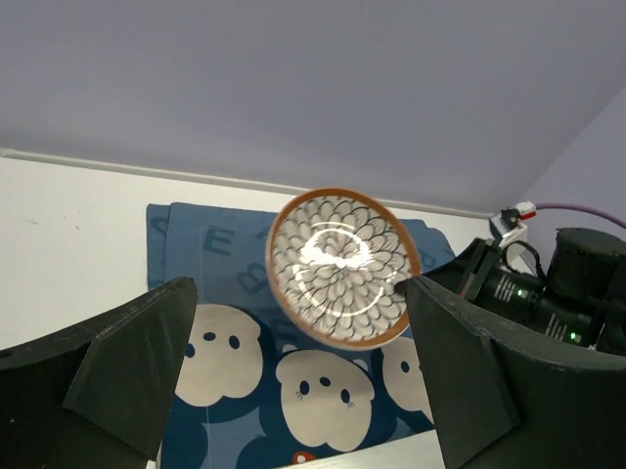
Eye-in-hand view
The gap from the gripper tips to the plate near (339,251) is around 33.5 cm.
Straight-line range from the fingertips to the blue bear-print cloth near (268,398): 36.1 cm.
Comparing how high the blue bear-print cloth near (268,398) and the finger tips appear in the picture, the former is lower.
